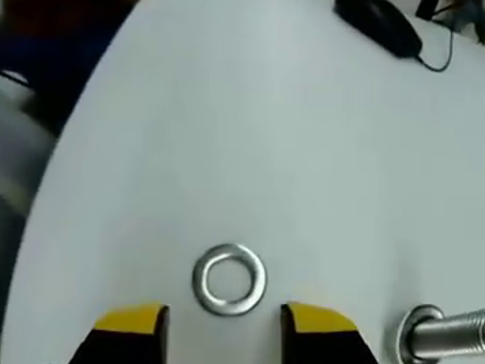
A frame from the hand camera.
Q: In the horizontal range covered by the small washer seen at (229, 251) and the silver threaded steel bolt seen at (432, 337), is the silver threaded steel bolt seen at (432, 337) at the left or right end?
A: right
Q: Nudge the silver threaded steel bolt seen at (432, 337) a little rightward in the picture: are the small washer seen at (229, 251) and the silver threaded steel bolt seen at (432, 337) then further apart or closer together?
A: further apart
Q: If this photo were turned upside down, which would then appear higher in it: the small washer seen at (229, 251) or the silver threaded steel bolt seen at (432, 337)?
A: the silver threaded steel bolt
